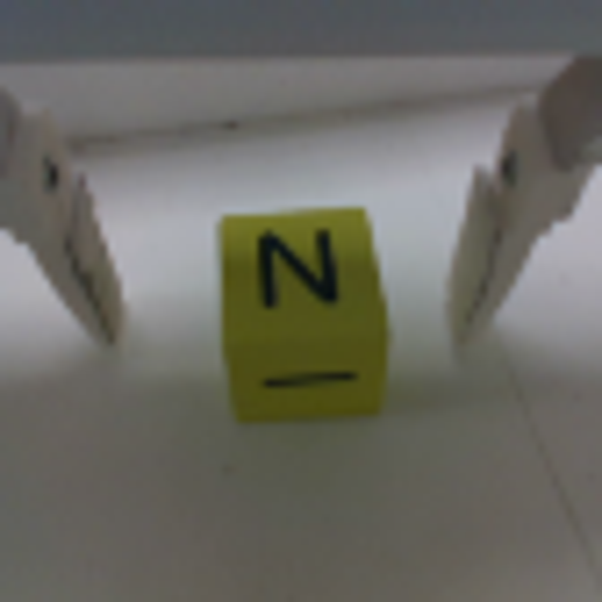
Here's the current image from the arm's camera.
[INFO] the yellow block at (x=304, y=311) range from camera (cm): 14.9
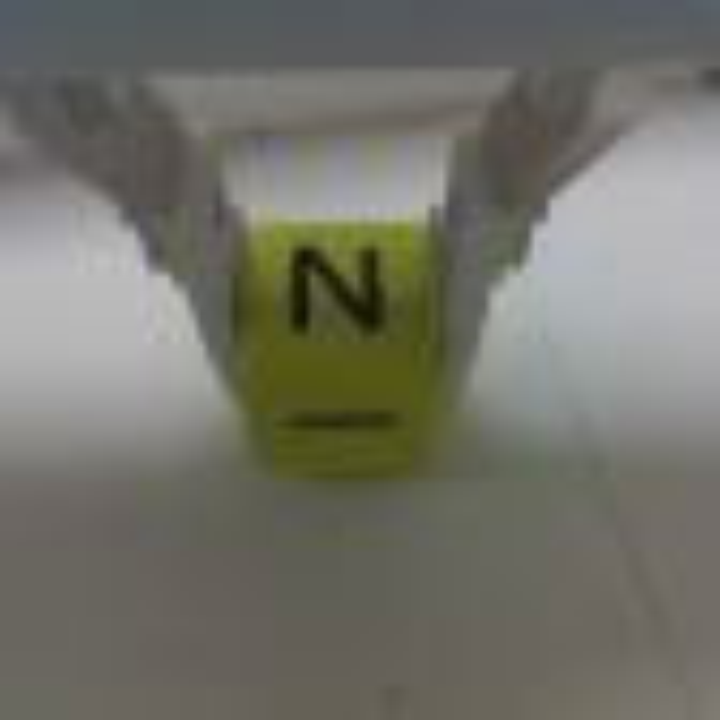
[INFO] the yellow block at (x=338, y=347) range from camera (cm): 17.2
